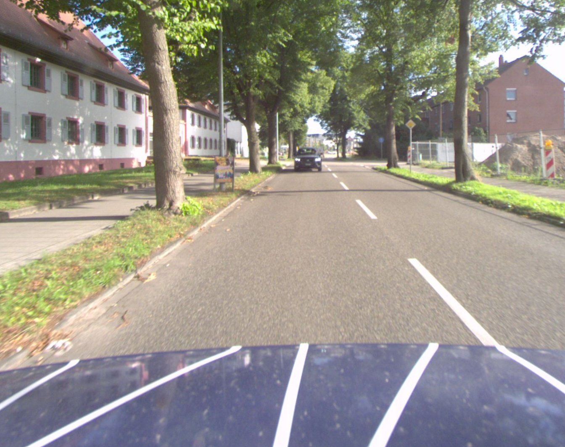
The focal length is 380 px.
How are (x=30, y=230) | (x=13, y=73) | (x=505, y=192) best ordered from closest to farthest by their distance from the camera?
1. (x=30, y=230)
2. (x=505, y=192)
3. (x=13, y=73)

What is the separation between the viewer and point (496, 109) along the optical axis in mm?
43674

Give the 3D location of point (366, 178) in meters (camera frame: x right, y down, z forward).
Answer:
(4.37, -2.32, 19.18)

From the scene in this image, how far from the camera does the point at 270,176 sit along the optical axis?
67.8 feet

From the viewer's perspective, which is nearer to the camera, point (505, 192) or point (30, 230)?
point (30, 230)

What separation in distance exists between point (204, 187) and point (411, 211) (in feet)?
28.8

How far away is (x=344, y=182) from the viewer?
55.4 ft

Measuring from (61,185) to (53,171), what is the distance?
9.87m

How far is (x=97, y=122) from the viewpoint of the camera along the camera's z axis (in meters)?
27.3

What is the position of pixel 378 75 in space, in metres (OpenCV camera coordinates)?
(5.84, -8.86, 21.51)

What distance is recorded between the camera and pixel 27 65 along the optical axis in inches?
800

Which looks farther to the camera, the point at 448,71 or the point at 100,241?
the point at 448,71

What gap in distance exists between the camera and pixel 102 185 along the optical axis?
14.1m

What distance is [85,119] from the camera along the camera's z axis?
26.0m

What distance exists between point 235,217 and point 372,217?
129 inches

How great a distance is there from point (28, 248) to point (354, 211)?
6791mm

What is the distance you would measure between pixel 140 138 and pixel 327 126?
153 ft

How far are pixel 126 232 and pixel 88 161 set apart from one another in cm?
2243

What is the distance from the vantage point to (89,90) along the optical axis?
26083 millimetres

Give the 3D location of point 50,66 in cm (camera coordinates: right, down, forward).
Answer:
(-1356, -922, 2202)

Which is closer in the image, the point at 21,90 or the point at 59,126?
the point at 21,90

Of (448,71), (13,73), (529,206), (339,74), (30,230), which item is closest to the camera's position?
(30,230)

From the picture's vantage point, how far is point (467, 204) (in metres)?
10.9
